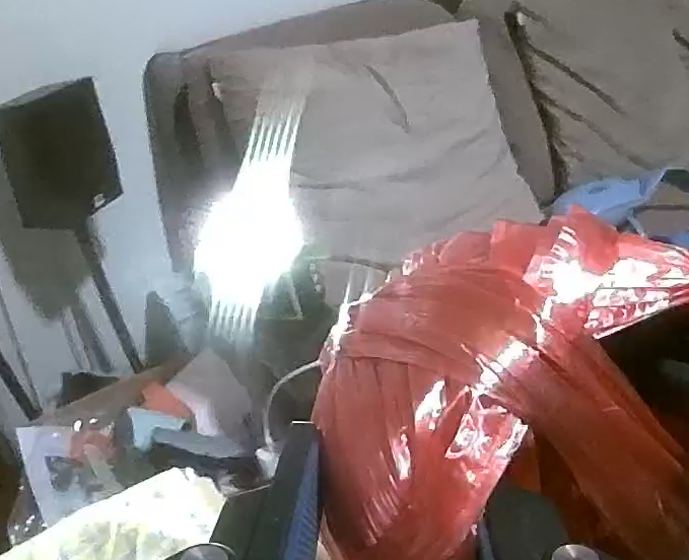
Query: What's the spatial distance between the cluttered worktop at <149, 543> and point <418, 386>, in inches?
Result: Around 16.8 inches.
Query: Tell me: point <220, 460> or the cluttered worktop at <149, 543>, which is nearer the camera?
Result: It looks like the cluttered worktop at <149, 543> is nearer.
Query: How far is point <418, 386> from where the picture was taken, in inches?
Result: Around 4.0 inches.
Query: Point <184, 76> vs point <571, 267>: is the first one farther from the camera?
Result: Yes.
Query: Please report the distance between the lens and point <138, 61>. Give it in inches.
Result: Looks like 45.4 inches.
